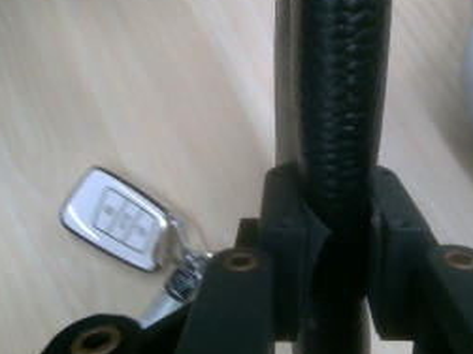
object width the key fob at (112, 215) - 3.6 cm.
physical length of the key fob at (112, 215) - 6.4 cm.
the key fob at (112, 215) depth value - 22.3 cm.
